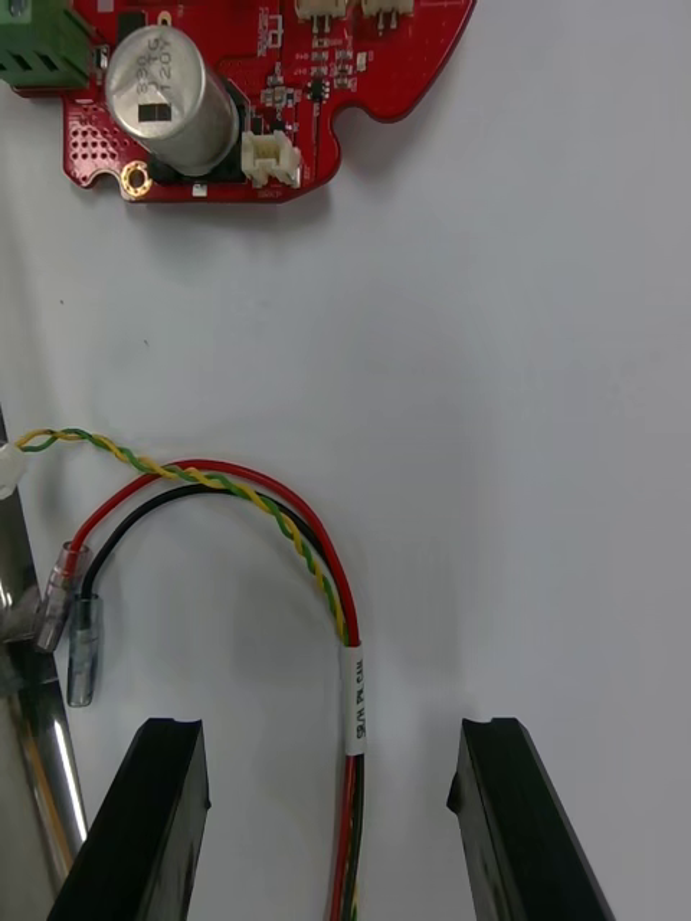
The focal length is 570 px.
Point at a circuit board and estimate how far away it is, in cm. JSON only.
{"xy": [215, 87], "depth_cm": 8.5}
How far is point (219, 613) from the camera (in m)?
0.118
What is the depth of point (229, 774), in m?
0.122
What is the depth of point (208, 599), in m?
0.117
